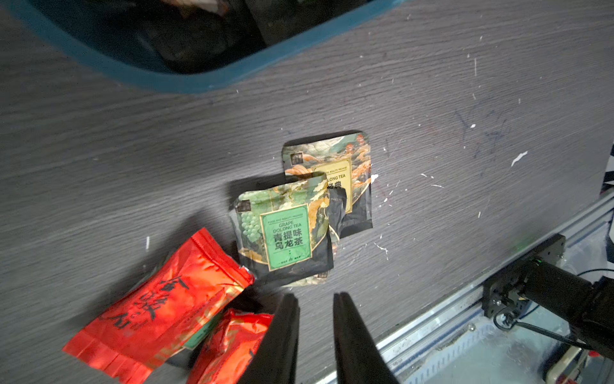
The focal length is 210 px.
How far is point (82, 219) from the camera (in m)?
0.13
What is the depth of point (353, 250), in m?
0.21
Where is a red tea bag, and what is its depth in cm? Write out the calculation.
Position in the image: (126, 343)
Opposite edges: (136, 288), (184, 343)
Size in pixels = √((184 − 136)² + (343 − 288)²) = 73 px
True size ≈ 4.8 cm
Distance from the camera = focal length × true size / size in pixels = 210 × 4.8 / 73 = 13.8 cm
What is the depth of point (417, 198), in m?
0.23
